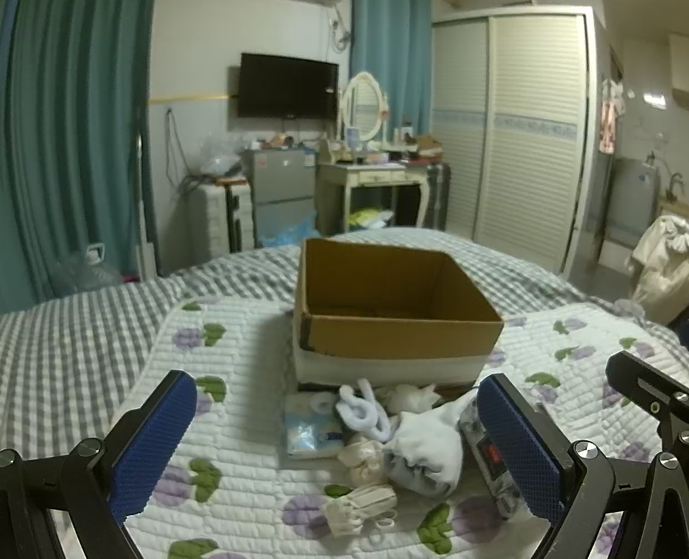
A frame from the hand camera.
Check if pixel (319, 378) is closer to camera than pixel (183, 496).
no
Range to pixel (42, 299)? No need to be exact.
around 1.5 m
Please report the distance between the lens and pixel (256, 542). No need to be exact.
around 0.2 m
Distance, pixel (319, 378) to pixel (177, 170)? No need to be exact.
around 1.9 m
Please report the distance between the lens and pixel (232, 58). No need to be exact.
around 1.7 m
